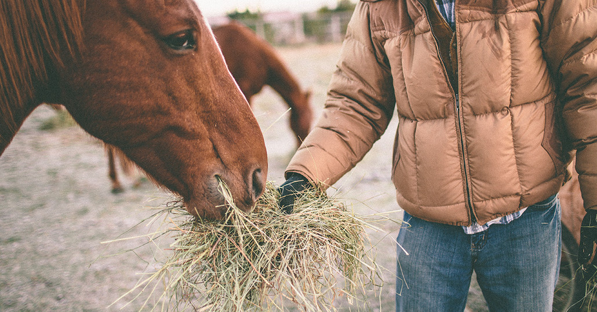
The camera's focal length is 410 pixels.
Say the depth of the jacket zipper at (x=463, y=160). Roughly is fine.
Roughly 92 centimetres from the viewpoint.
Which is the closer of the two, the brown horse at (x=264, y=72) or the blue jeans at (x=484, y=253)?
The nearer one is the blue jeans.
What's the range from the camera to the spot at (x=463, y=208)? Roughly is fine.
Its depth is about 92 centimetres.
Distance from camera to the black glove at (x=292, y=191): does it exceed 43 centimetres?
Yep.
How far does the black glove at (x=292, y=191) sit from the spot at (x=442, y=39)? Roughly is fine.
Estimated: 48 centimetres.
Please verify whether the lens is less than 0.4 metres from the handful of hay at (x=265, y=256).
Nope.
